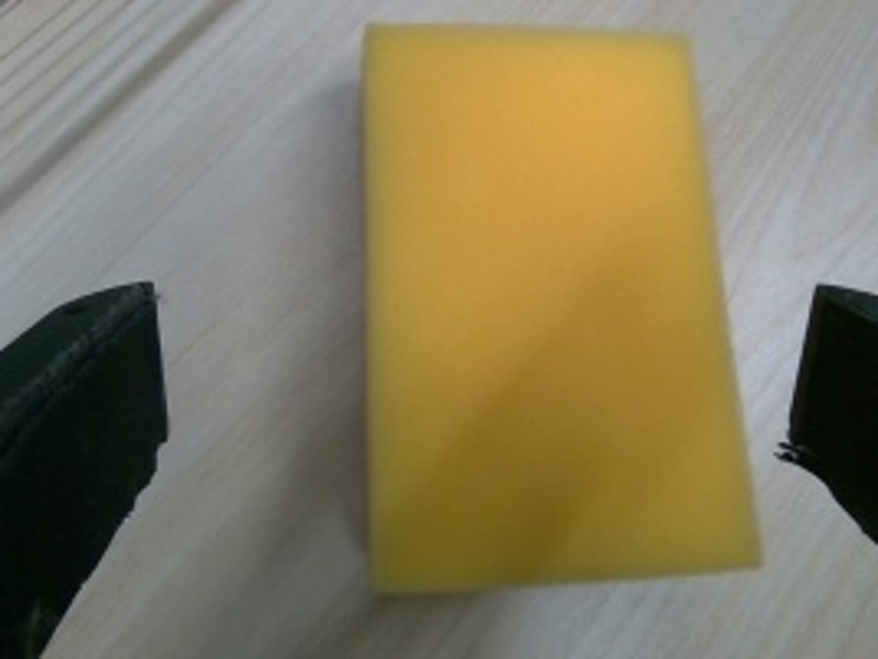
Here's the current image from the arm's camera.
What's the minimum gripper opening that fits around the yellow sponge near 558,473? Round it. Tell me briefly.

The physical width of the yellow sponge near 558,473 comes out to 7 centimetres.

